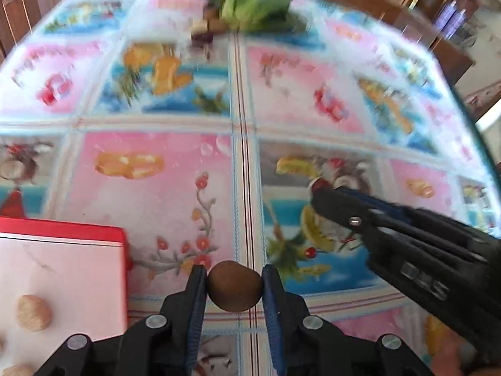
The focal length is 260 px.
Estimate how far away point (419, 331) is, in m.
0.16
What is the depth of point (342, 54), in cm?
29.9
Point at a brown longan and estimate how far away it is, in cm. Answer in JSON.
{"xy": [235, 287], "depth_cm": 10.6}
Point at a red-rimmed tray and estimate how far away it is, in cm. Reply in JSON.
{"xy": [21, 225], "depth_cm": 11.7}
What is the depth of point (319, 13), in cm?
33.3
